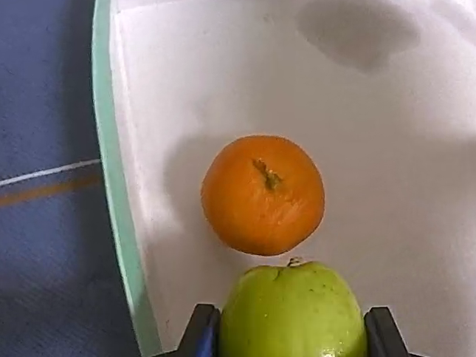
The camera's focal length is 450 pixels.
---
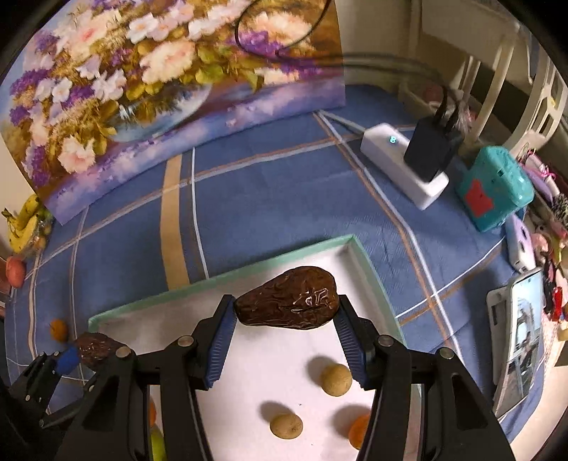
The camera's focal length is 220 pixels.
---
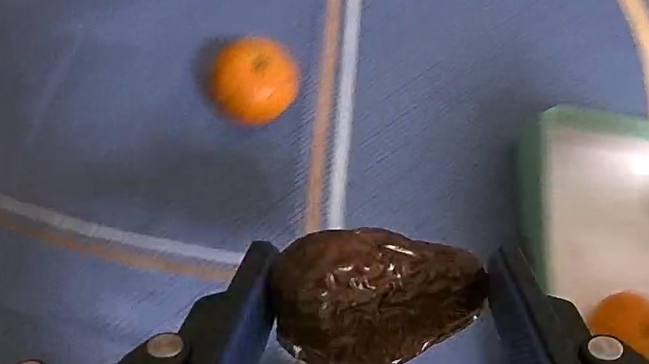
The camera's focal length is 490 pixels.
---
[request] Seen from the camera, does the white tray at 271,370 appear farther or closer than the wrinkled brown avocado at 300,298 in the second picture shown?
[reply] farther
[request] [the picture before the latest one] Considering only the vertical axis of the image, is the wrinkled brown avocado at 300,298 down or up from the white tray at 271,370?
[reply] up
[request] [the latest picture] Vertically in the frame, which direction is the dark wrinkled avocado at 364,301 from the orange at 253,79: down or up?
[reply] down
